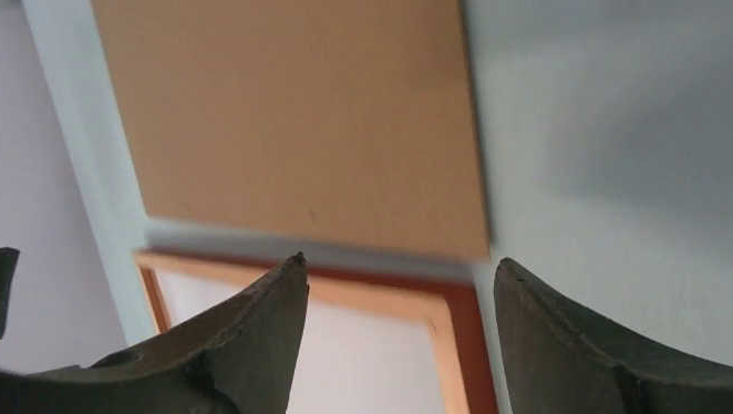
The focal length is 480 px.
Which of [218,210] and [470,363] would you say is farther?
[218,210]

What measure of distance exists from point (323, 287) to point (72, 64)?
48.3cm

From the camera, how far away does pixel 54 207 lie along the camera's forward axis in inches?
30.05

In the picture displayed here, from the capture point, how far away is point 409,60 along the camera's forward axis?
18.7 centimetres

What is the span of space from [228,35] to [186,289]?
26.5cm

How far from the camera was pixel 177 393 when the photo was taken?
66mm

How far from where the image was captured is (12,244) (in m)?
0.732

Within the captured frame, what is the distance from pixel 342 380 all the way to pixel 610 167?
0.695 feet

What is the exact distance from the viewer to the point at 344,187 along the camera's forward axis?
23.8 centimetres

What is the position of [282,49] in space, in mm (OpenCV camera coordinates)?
(-42, -80, 248)

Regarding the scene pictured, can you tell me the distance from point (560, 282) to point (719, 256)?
5.1cm

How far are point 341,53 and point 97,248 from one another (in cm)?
65.9

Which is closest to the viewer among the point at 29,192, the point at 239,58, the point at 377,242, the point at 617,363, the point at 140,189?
the point at 617,363

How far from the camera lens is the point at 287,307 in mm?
125

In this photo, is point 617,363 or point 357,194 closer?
point 617,363

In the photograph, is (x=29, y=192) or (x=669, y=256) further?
(x=29, y=192)

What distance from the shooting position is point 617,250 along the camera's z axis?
0.146 metres

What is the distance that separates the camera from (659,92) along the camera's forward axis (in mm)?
126

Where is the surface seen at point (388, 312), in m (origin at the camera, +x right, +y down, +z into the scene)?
(0.010, 0.047, 0.213)

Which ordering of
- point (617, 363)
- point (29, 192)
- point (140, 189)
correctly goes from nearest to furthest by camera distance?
point (617, 363), point (140, 189), point (29, 192)

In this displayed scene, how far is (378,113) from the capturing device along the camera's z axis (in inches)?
8.16

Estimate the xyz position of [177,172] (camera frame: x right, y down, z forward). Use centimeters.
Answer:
(-15.1, -2.8, 39.8)

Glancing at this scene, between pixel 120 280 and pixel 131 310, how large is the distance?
44mm
